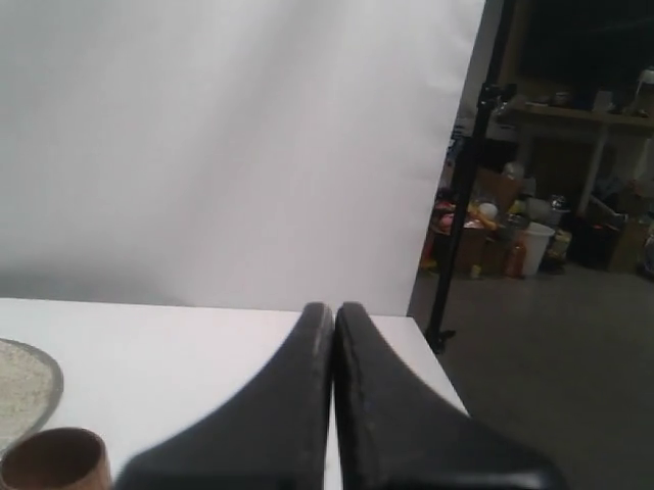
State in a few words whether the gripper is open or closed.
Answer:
Closed, or very nearly so
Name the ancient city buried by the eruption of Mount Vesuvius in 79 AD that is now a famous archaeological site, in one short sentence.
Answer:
The city was Pompeii.
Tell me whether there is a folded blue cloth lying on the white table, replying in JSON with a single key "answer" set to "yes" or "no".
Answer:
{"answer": "no"}
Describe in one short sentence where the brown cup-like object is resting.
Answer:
The brown cup-like object is on the white table, next to a round, flat object.
Between the point at 613,140 and the point at 532,322, which is nearer the lens? Reply in plain English.
Answer:
For the point at 532,322 versus the point at 613,140, closer to the camera is the point at 532,322.
Let me know the depth of the black stand at 465,204. A rough figure will do. Reply in plain English.
Answer:
As far as I can tell, the black stand at 465,204 is 84 cm from the camera.
